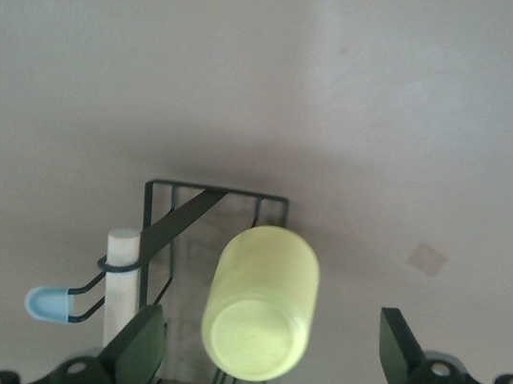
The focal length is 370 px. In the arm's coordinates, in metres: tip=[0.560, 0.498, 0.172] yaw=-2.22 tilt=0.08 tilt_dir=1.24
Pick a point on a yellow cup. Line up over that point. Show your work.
Yellow cup: at (263, 302)
Going straight down, the gripper lands at: (284, 283)
Gap right in the image ≈ -0.010 m
Gap up in the image ≈ -0.004 m
Image right, in the arm's axes = (cos(yaw), sin(yaw)) = (cos(-2.22), sin(-2.22)) = (-0.605, -0.797)
Image up, in the arm's axes = (-sin(yaw), cos(yaw)) = (0.797, -0.605)
Move = gap right × image right + gap up × image up = -0.010 × (-0.605, -0.797) + (-0.004) × (0.797, -0.605) = (0.003, 0.010) m
New position = tip + move = (0.560, 0.498) + (0.003, 0.010) = (0.563, 0.508) m
Distance to move = √(0.003² + 0.010²) = 0.010 m
Lined up to begin with (within 0.02 m)? 0.010 < 0.02, so yes
